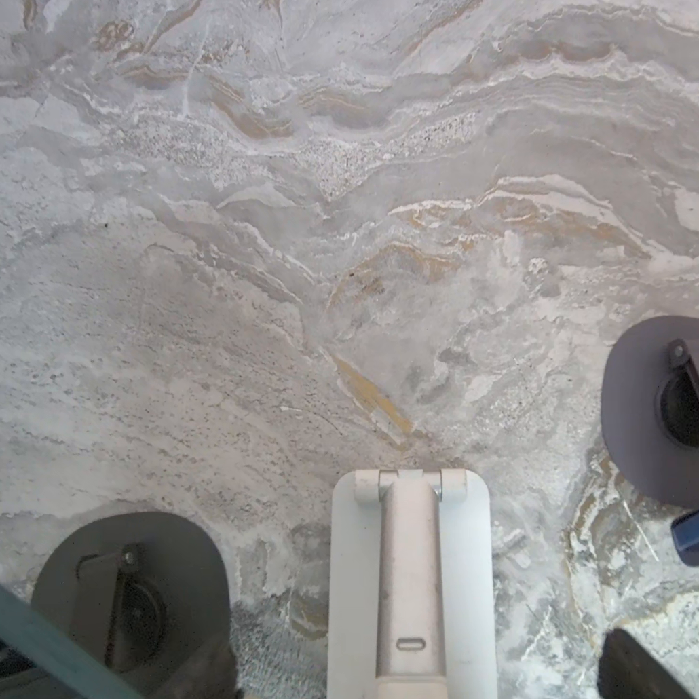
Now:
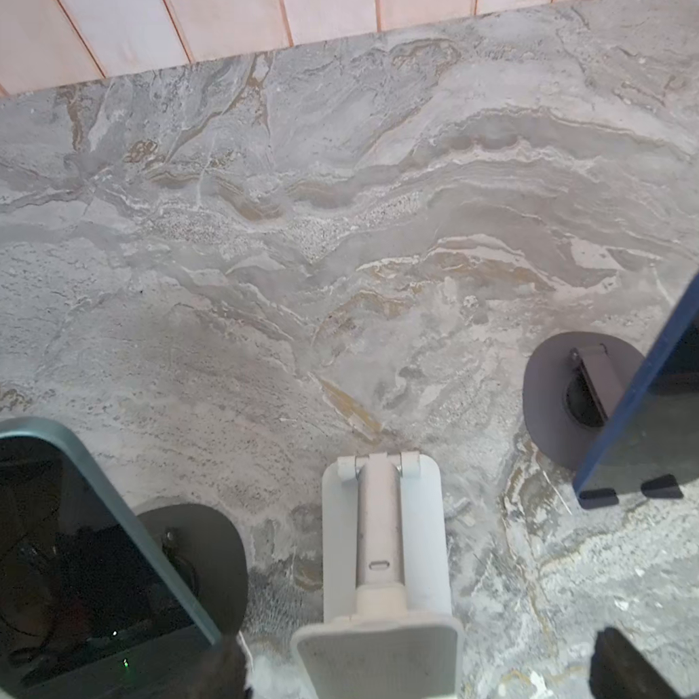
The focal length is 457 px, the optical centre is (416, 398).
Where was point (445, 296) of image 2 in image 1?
[504, 257]
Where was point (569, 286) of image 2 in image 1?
[669, 253]
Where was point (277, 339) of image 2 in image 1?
[281, 300]
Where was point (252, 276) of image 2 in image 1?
[251, 213]
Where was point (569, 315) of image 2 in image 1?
[668, 293]
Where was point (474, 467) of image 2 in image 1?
[533, 489]
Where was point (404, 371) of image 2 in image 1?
[445, 354]
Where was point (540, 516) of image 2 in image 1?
[617, 561]
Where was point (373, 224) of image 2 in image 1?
[413, 154]
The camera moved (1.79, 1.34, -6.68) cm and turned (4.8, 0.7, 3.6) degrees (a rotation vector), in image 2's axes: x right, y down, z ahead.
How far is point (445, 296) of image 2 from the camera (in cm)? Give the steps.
In image 1: (504, 257)
Lens distortion: small, but non-square pixels can throw off triangulation
Depth ≈ 29.5 cm
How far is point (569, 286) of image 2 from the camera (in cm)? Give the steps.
In image 1: (669, 253)
Lens distortion: small, but non-square pixels can throw off triangulation
Depth ≈ 29.8 cm
